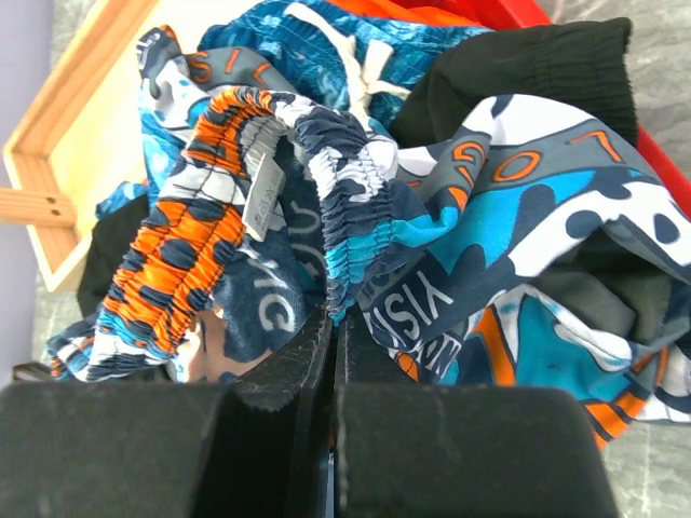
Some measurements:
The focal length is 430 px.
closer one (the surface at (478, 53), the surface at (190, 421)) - The surface at (190, 421)
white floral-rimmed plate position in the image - Not in the image
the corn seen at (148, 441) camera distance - Corn not found
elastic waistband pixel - (346, 204)
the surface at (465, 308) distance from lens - 15.3 cm
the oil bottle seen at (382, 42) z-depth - Oil bottle not visible
